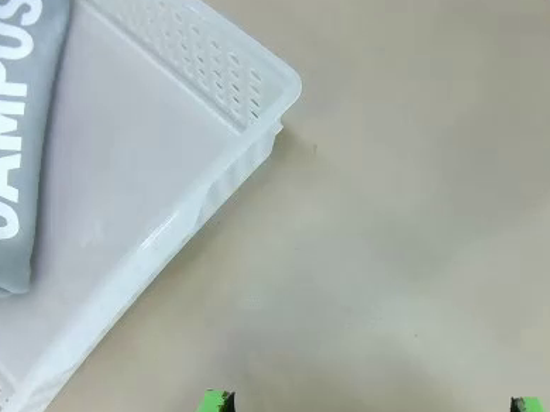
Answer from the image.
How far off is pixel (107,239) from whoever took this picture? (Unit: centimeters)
26
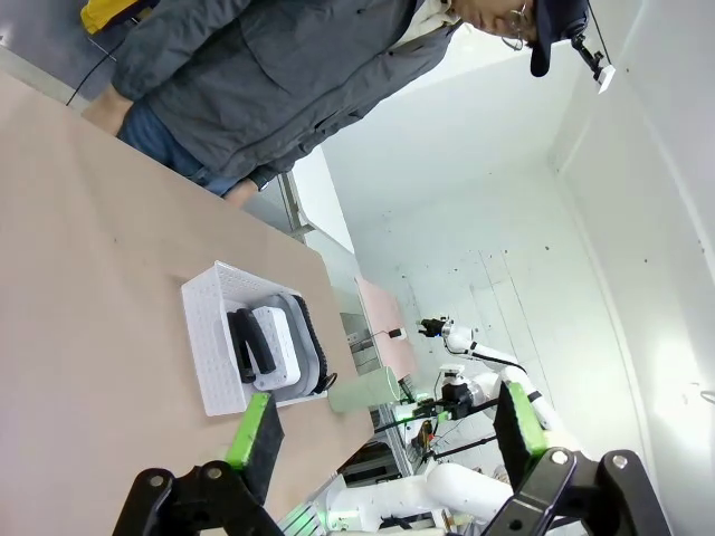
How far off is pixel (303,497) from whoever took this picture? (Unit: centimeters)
64
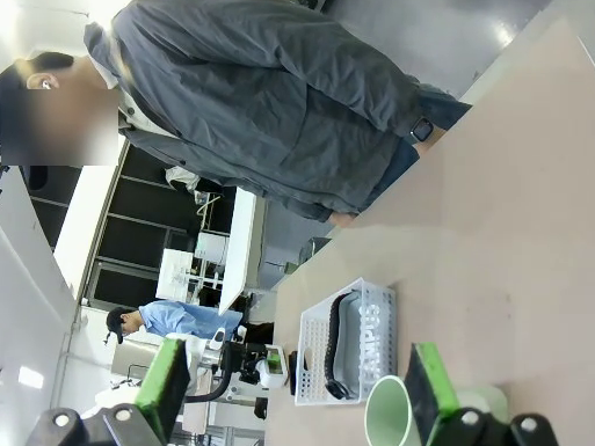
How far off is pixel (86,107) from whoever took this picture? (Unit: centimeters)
71
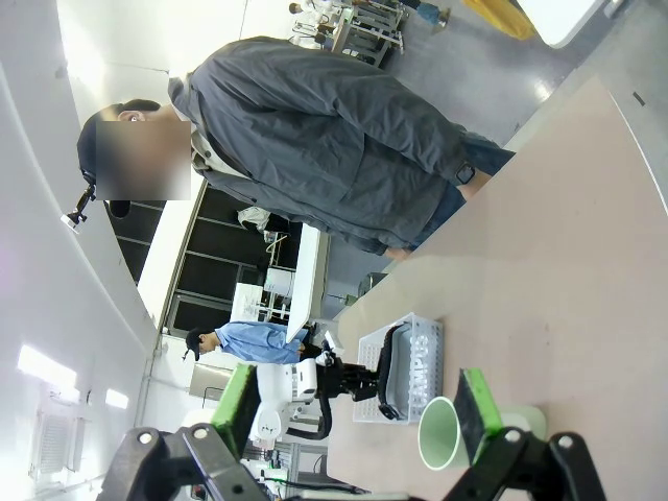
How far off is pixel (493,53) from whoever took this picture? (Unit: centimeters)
207
